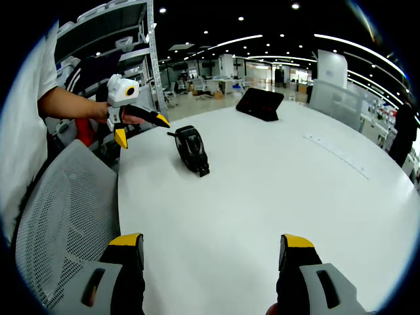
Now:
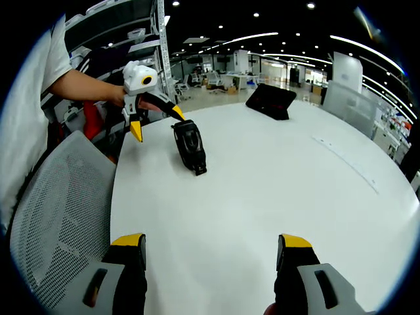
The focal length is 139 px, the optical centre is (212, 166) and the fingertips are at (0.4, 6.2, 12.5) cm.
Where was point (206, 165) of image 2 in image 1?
[209, 166]
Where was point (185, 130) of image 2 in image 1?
[187, 135]
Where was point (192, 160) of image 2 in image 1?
[195, 162]
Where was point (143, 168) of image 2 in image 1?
[146, 173]
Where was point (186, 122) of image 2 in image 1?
[187, 128]
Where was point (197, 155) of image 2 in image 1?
[199, 157]
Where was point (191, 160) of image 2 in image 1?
[195, 162]
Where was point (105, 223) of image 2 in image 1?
[111, 232]
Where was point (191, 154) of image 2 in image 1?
[194, 157]
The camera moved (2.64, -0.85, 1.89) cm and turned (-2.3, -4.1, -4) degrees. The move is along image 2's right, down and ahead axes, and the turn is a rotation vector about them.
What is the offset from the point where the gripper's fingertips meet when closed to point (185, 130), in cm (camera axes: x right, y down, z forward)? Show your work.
In image 1: (187, 135)
Lens distortion: too large to triangulate
Estimated depth ≈ 25.5 cm
Right of the camera ≈ -5.1 cm
Down from the camera ≈ -6.9 cm
From the fingertips = (right, down, depth) − fingertips = (-5.1, -6.9, 25.5) − (0.4, 6.2, 12.5) = (-5.5, -13.1, 13.0) cm
Between the fingers? no
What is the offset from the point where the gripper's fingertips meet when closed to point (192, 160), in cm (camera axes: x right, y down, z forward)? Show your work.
In image 1: (195, 162)
Lens distortion: small
Corrected for the turn = (195, 162) rotated by (2.3, 4.1, 4) degrees = (206, 156)
Shift in x = 206 − 192 = 14 px
Pixels from centre = 206 − 212 = -6 px
Depth = (focal length × move right − pixels from centre × move ahead) ÷ shift = (139 × 2.64 − (-6) × 1.89) ÷ 14 = (366.96 − (-11.34)) ÷ 14 = 378.3 ÷ 14 = 27.0 cm
Right of the camera = (x − centre x) × depth ÷ focal length = (192 − 212) × 27.0 ÷ 139 = -3.9 cm
Down from the camera = (y − centre y) × depth ÷ focal length = (160 − 166) × 27.0 ÷ 139 = -1.2 cm
From the fingertips = (right, down, depth) − fingertips = (-3.9, -1.2, 27.0) − (0.4, 6.2, 12.5) = (-4.3, -7.4, 14.5) cm
Between the fingers? no
